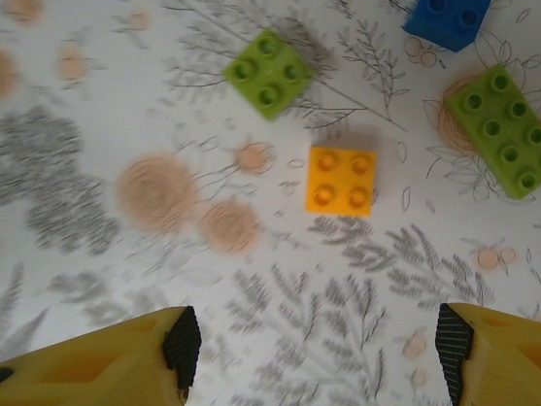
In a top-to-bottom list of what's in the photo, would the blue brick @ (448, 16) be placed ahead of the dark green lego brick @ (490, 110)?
yes
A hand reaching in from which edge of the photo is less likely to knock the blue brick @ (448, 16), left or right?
left
